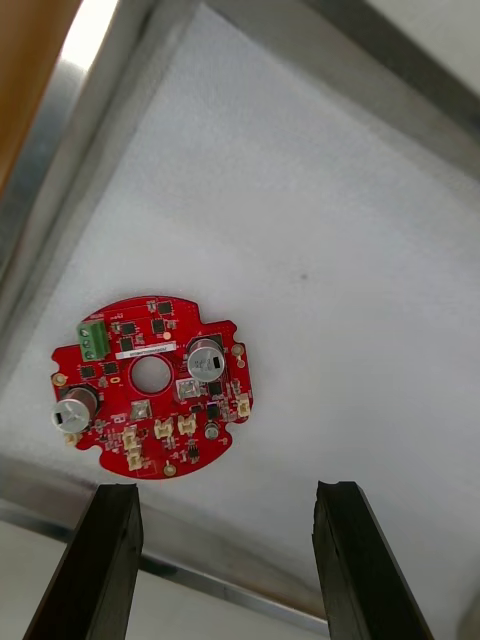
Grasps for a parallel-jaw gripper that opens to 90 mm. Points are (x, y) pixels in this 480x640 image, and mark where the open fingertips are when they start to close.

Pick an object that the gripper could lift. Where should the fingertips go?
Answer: [[174, 480], [183, 318]]

